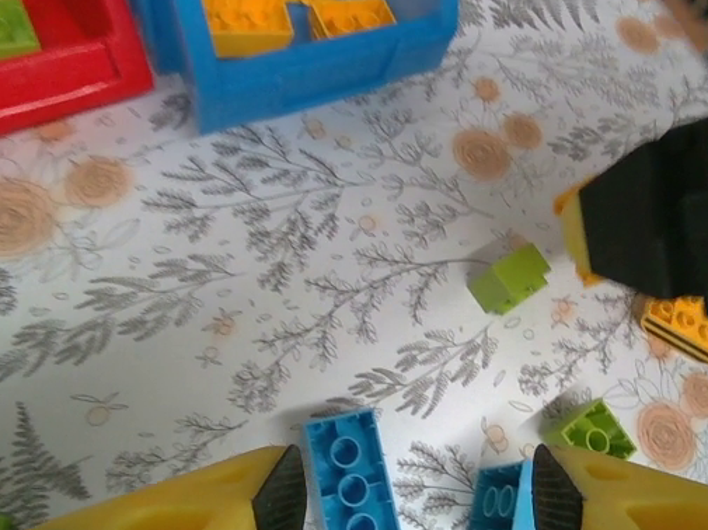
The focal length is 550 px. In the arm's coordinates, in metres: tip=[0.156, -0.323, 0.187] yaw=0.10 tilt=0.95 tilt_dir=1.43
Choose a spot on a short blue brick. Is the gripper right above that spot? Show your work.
Short blue brick: at (498, 502)
Going straight down, the gripper lands at: (293, 513)
Gap right in the picture ≈ 0.085 m
Gap up in the picture ≈ 0.005 m
Picture right, in the arm's axes = (cos(yaw), sin(yaw)) = (cos(0.10), sin(0.10)) = (0.995, 0.100)
Picture up, in the arm's axes = (-sin(yaw), cos(yaw)) = (-0.100, 0.995)
Move = gap right × picture right + gap up × picture up = 0.085 × (0.995, 0.100) + 0.005 × (-0.100, 0.995) = (0.084, 0.013) m
Goal = tip + move = (0.156, -0.323) + (0.084, 0.013) = (0.240, -0.310) m
Length of the move = √(0.084² + 0.013²) = 0.085 m
Lined up (within 0.02 m)? 0.085 ≥ 0.02, so no
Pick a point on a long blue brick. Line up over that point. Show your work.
Long blue brick: at (352, 492)
Going straight down, the gripper lands at: (293, 513)
Gap right in the picture ≈ 0.022 m
Gap up in the picture ≈ 0.008 m
Picture right, in the arm's axes = (cos(yaw), sin(yaw)) = (cos(0.10), sin(0.10)) = (0.995, 0.100)
Picture up, in the arm's axes = (-sin(yaw), cos(yaw)) = (-0.100, 0.995)
Move = gap right × picture right + gap up × picture up = 0.022 × (0.995, 0.100) + 0.008 × (-0.100, 0.995) = (0.021, 0.010) m
Goal = tip + move = (0.156, -0.323) + (0.021, 0.010) = (0.177, -0.313) m
Length of the move = √(0.021² + 0.010²) = 0.023 m
Lined up before moving (within 0.02 m)? 0.023 ≥ 0.02, so no
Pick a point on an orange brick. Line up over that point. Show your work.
Orange brick: at (690, 327)
Going straight down, the gripper lands at: (293, 513)
Gap right in the picture ≈ 0.219 m
Gap up in the picture ≈ 0.101 m
Picture right, in the arm's axes = (cos(yaw), sin(yaw)) = (cos(0.10), sin(0.10)) = (0.995, 0.100)
Picture up, in the arm's axes = (-sin(yaw), cos(yaw)) = (-0.100, 0.995)
Move = gap right × picture right + gap up × picture up = 0.219 × (0.995, 0.100) + 0.101 × (-0.100, 0.995) = (0.208, 0.122) m
Goal = tip + move = (0.156, -0.323) + (0.208, 0.122) = (0.364, -0.201) m
Length of the move = √(0.208² + 0.122²) = 0.241 m
Lined up before moving (within 0.02 m)? 0.241 ≥ 0.02, so no
